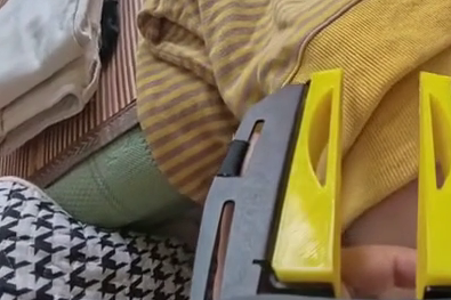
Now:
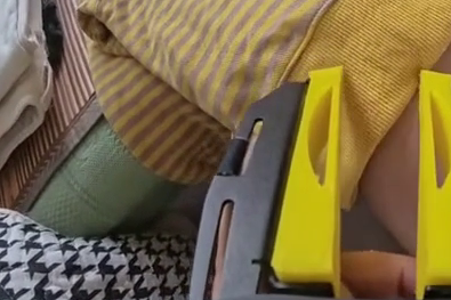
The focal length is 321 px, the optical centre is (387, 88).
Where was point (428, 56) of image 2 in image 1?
out of view
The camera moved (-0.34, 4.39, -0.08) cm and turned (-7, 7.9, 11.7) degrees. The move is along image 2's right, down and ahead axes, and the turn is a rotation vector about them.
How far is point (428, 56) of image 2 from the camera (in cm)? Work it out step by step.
Same point in image 1: out of view, so can't triangulate
Depth ≈ 26.2 cm
